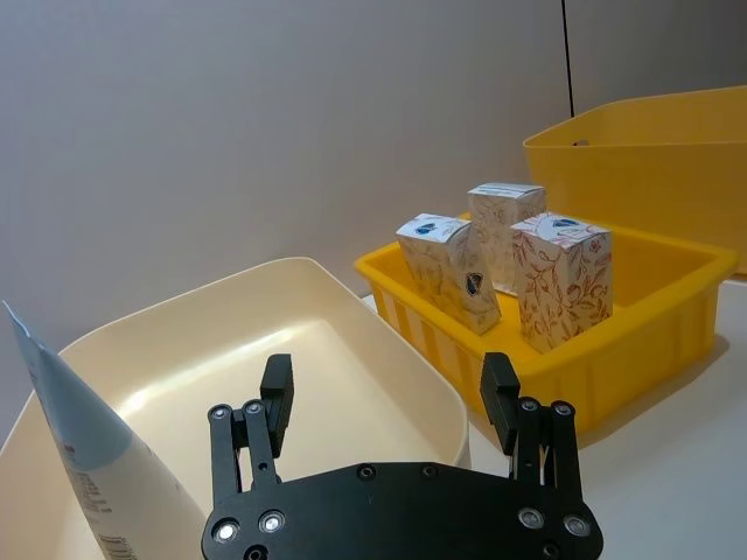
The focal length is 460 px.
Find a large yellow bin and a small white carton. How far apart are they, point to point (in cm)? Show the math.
Large yellow bin: at (651, 163), depth: about 38.3 cm
Small white carton: at (439, 244), depth: about 34.8 cm
Gap in the image plane: about 19.8 cm
Depth gap = 38.3 - 34.8 = 3.5 cm
Straight-line distance = sqrt(gap in the image plane^2 + depth gap^2) = sqrt(19.8^2 + 3.5^2) = 20.1 cm
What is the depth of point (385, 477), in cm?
12.9
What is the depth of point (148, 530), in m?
0.21
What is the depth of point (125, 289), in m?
0.43
